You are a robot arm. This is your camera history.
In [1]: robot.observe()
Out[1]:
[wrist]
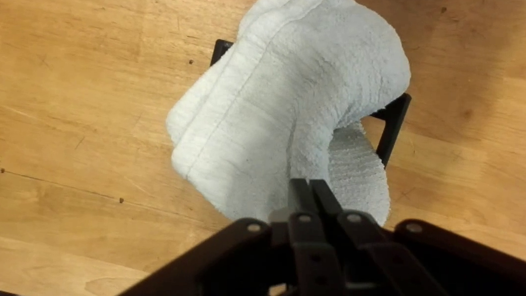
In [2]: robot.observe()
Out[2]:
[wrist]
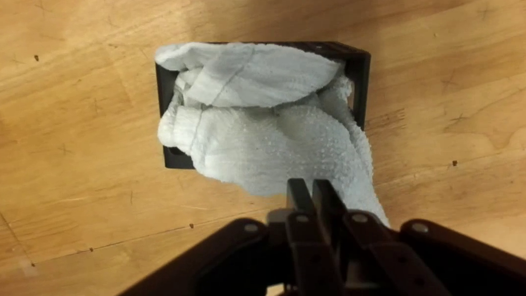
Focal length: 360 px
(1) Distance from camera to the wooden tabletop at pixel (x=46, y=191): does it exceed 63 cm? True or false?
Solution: False
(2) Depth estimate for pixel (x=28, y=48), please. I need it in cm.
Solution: 35.9
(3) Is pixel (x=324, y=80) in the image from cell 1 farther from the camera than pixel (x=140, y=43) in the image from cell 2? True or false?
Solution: False
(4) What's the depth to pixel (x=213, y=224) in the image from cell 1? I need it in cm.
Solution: 40.2
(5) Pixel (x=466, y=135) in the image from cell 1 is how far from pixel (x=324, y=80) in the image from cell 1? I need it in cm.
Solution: 26.4
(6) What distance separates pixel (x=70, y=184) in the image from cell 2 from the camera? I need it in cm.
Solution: 41.0
